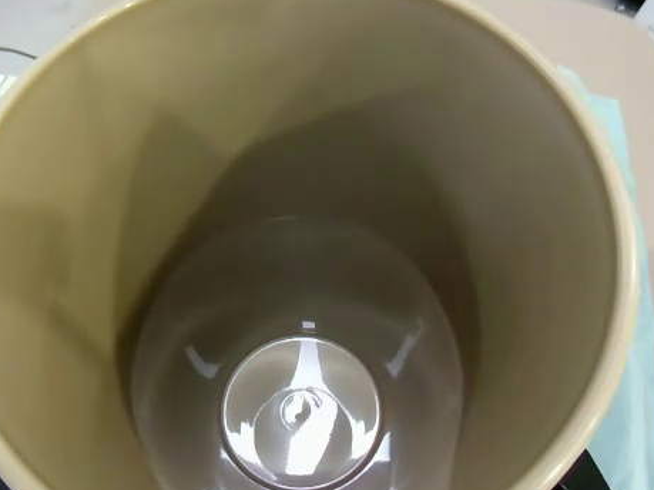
How far off is pixel (84, 4) from whoever took this picture? 1819 mm
Please report the distance between the lens and pixel (489, 32). 88 mm
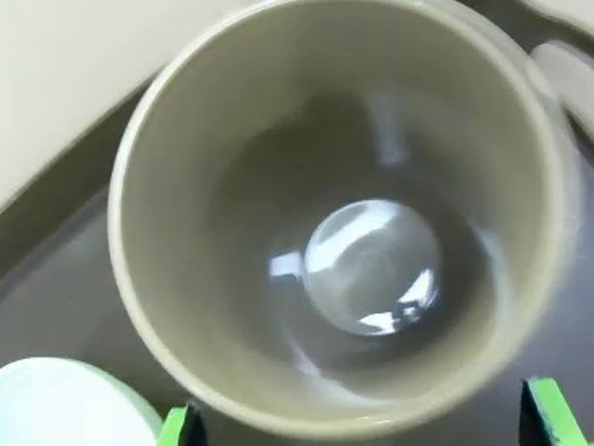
How far off is pixel (573, 325) from whoever took this picture? 247 mm
Please report the distance between the lens and pixel (570, 351). 245 mm
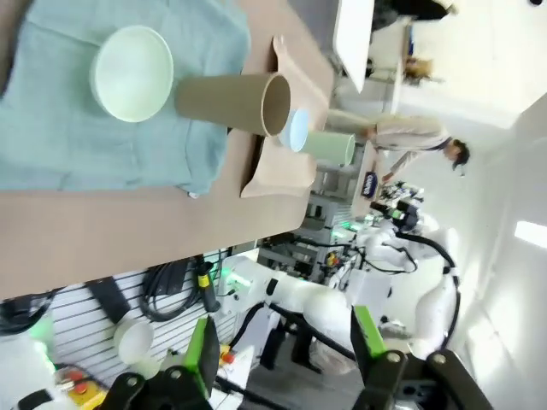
How far off is the mint bowl at (132, 74) from whoever took this picture? 343 mm
Please report the distance between the lens and pixel (17, 248). 279 mm
